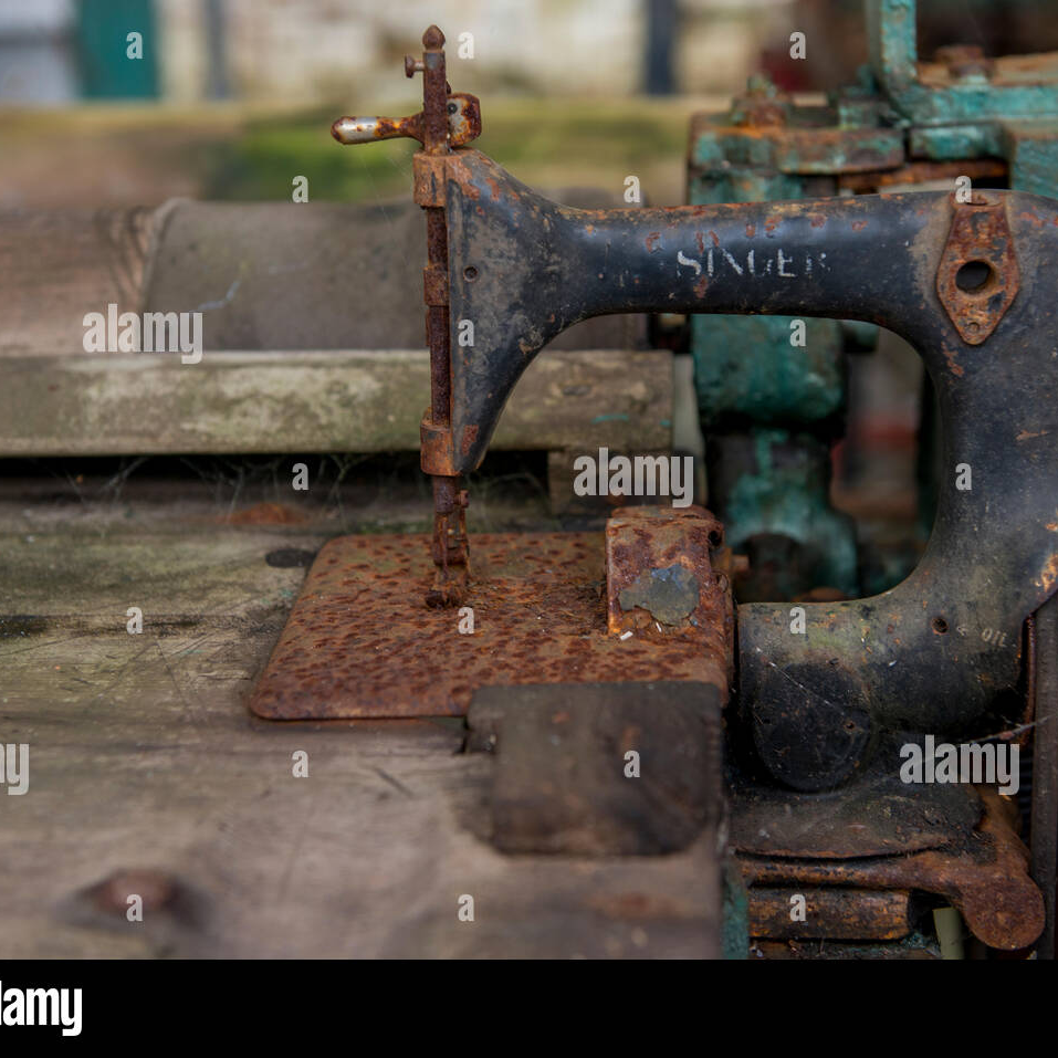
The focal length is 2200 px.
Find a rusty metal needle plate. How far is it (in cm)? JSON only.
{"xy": [504, 642], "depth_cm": 90.5}
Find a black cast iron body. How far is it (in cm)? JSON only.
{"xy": [965, 362], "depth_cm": 90.9}
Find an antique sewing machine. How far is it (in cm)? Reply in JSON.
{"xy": [668, 566], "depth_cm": 91.1}
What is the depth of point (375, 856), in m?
0.805
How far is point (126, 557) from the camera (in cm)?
105.9
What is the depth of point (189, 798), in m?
0.832
